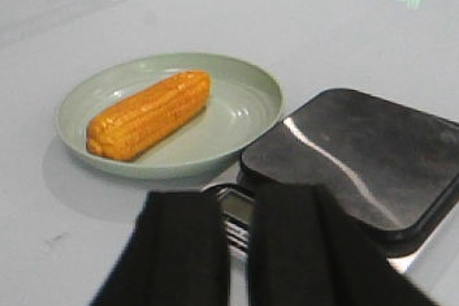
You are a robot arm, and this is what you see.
Relative to the corn, is the camera's pointing error a leftward one? Format: JSON
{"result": "no"}
Would the corn be on the left or right hand side of a person facing the camera head-on? Format: JSON
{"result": "right"}
